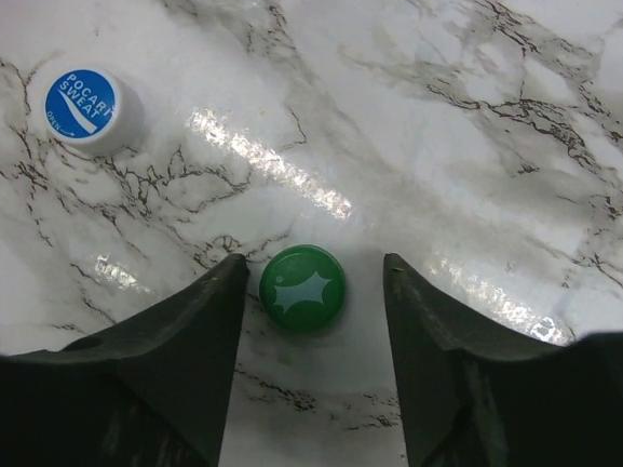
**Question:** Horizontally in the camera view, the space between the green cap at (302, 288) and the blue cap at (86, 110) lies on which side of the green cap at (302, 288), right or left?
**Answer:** left

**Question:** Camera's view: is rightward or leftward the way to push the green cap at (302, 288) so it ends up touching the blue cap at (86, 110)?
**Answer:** leftward

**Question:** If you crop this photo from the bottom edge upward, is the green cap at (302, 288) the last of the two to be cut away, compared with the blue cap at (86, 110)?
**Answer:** no

